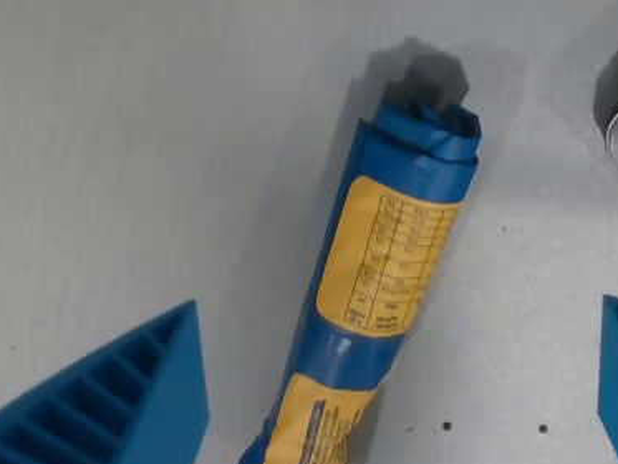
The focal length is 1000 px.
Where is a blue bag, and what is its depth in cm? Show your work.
Pixel: (366, 295)
Endpoints: (314, 277), (415, 318)
Apparent size = √((415 − 314)² + (318 − 277)²) = 109 px
Actual size ≈ 3.5 cm
Depth = focal length × actual size / apparent size = 1000 × 3.5 / 109 = 32.1 cm
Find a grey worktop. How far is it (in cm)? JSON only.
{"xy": [90, 121], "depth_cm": 32.1}
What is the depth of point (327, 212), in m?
0.34
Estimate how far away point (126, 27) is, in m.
0.31
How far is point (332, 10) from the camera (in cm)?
30.7
